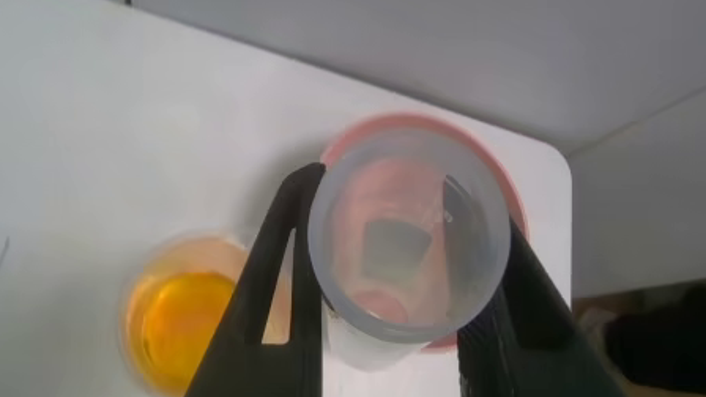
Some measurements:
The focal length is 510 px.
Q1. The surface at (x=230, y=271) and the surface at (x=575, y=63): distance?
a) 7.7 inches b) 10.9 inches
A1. b)

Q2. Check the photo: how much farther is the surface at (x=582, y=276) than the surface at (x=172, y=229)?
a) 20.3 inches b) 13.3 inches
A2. a)

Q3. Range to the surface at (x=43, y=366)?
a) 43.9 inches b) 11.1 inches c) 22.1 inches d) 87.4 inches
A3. b)

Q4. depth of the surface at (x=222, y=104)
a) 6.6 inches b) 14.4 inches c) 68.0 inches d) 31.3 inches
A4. b)

